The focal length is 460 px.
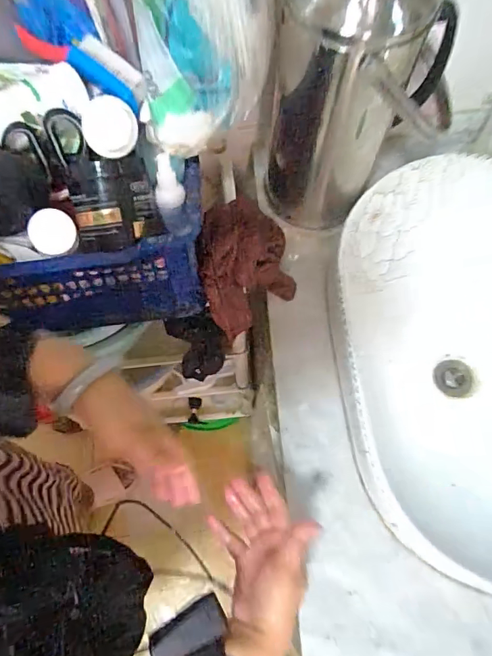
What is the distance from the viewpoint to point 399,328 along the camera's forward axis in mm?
752

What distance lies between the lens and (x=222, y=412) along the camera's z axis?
3.819 feet

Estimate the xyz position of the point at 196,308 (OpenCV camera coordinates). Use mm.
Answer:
(-67, -15, 594)

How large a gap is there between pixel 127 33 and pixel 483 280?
59.1 centimetres

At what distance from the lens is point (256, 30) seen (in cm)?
50.0

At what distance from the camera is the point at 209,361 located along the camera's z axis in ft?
2.604

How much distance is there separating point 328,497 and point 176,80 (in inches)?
18.99

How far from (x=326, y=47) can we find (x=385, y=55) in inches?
2.22

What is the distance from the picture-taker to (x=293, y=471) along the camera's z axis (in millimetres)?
578

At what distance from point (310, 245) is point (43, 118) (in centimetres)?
39.8

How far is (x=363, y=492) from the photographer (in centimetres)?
54.8

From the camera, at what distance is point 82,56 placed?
510 mm

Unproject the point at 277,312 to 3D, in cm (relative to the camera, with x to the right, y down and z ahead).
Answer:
(4.1, -1.1, 65.9)

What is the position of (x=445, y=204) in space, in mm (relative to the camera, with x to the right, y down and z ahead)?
(296, -171, 733)

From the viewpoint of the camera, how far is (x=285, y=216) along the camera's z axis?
724mm

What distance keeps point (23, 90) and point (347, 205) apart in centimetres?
42.4

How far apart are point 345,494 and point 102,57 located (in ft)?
1.835

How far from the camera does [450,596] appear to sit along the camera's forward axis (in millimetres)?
518
